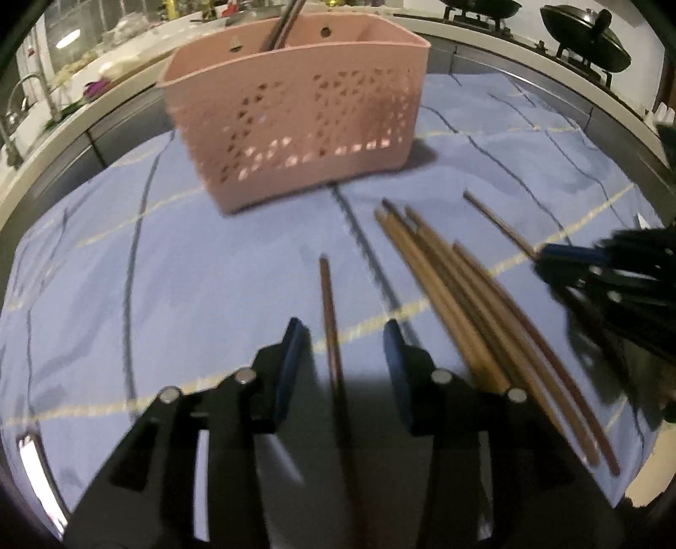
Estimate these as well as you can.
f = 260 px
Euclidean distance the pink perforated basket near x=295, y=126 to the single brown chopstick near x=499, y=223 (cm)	15.3
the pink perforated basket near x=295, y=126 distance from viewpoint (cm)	13.6
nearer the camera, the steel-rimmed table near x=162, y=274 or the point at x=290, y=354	point at x=290, y=354
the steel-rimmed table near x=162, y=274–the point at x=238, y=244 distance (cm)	5.8
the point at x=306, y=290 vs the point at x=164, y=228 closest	point at x=306, y=290
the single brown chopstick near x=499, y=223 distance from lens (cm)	16.4
